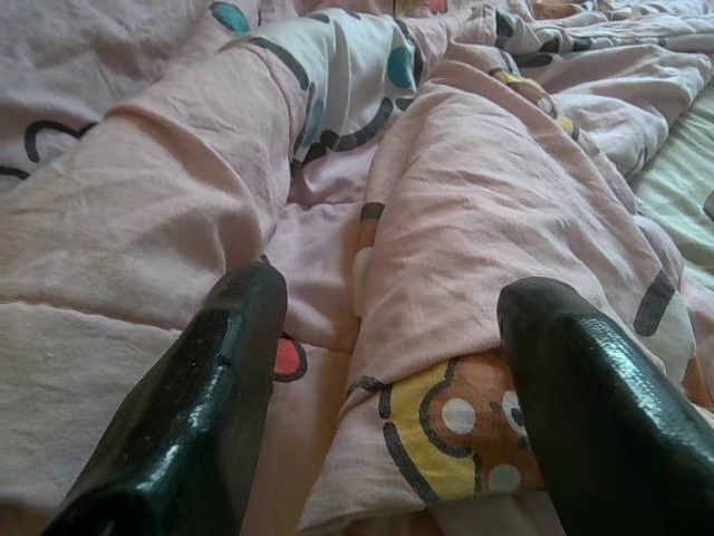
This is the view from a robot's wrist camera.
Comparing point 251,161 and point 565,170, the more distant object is point 565,170.
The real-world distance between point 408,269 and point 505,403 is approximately 62mm.
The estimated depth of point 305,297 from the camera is 225mm.
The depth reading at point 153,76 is 271mm.
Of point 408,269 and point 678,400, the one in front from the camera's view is point 678,400.
